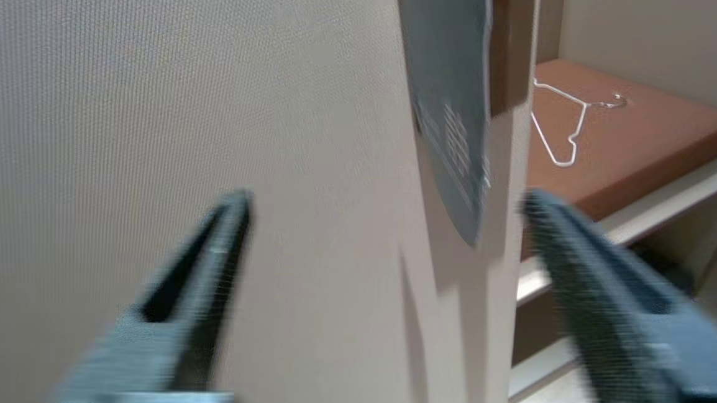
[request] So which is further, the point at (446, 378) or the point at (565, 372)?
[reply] The point at (565, 372).
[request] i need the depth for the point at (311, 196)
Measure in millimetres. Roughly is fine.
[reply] About 257mm.
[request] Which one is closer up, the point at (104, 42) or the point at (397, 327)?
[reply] The point at (104, 42).
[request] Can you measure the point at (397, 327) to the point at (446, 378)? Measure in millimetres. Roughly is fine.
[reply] About 150mm.
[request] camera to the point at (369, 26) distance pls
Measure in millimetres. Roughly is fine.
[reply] About 221mm.
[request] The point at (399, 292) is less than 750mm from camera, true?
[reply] Yes.
